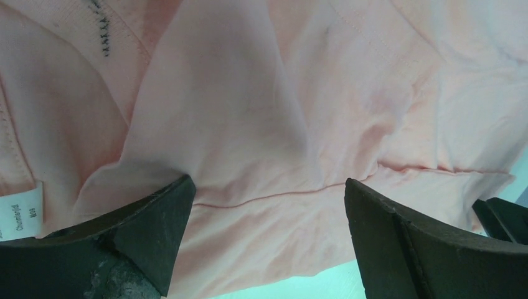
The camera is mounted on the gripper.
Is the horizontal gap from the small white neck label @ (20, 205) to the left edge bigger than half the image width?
No

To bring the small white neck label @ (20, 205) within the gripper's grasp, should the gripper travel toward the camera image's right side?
No

